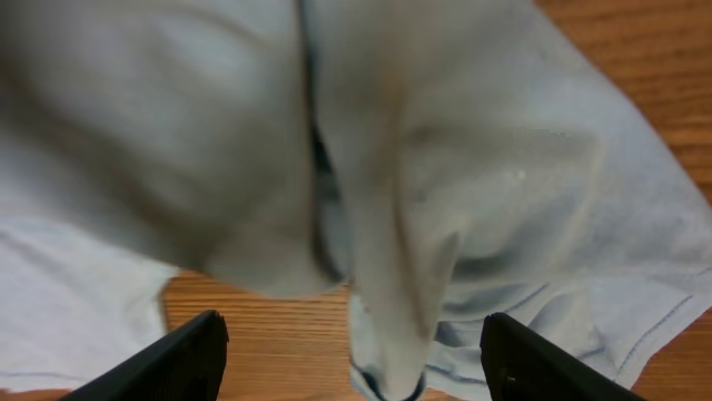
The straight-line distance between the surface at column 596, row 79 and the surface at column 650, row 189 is 6 cm.
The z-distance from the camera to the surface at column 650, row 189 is 17 cm.
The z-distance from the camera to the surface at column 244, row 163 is 19 cm.
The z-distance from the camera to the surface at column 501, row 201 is 18 cm.
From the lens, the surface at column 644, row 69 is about 15 cm away.
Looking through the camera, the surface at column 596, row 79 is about 16 cm away.
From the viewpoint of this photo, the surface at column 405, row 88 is 17 cm away.
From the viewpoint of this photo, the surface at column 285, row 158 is 18 cm away.
